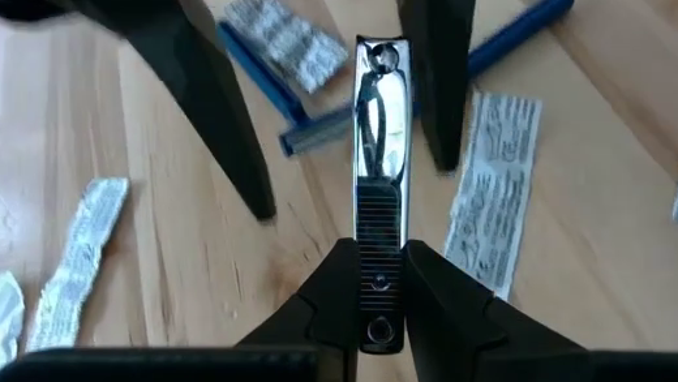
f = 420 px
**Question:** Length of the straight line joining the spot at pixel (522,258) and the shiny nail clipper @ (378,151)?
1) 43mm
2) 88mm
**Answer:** 2

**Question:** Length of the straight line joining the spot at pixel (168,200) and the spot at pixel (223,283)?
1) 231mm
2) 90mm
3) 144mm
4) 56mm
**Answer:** 4

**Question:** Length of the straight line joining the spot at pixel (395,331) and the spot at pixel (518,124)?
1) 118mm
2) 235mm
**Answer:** 1

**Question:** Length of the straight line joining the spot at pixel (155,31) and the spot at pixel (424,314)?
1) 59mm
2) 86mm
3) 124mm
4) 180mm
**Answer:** 2

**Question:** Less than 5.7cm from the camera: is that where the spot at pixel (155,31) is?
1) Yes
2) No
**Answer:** 2

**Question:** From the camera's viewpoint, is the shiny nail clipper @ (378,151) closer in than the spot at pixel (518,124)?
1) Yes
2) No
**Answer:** 1

